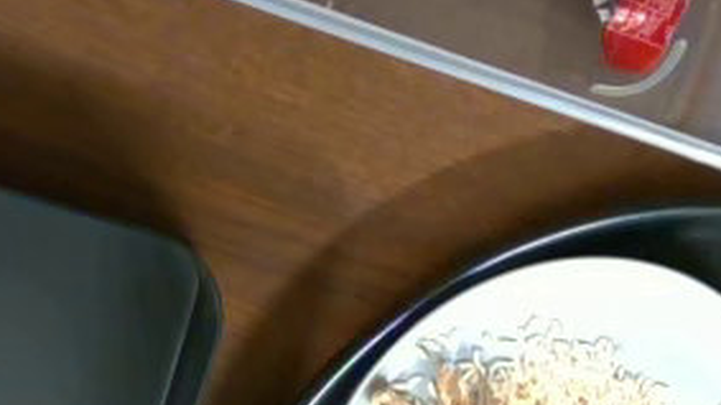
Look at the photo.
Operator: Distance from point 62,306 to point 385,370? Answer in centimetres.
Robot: 10.6 centimetres.
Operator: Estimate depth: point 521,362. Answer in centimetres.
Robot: 28.6 centimetres.
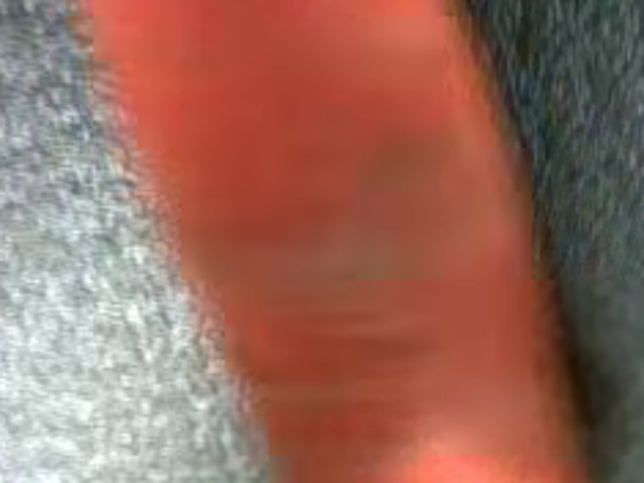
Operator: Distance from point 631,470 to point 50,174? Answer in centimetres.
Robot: 7.0 centimetres.
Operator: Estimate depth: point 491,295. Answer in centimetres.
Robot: 7.8 centimetres.
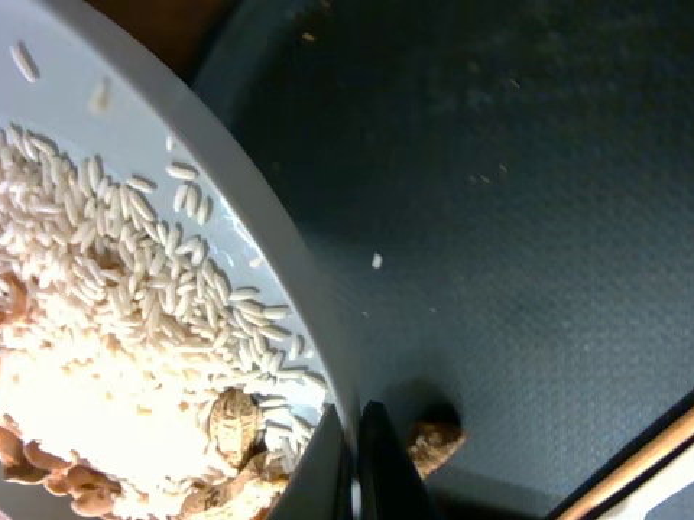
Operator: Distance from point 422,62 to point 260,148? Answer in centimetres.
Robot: 8.0 centimetres.
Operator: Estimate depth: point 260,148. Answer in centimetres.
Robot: 21.5 centimetres.
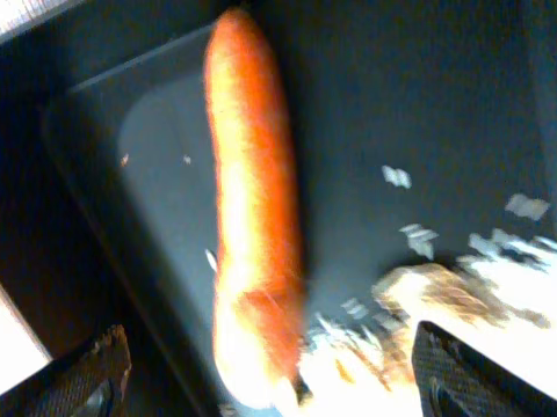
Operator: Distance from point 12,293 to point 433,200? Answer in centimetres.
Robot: 14.2 centimetres.
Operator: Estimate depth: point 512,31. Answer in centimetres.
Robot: 11.0 centimetres.
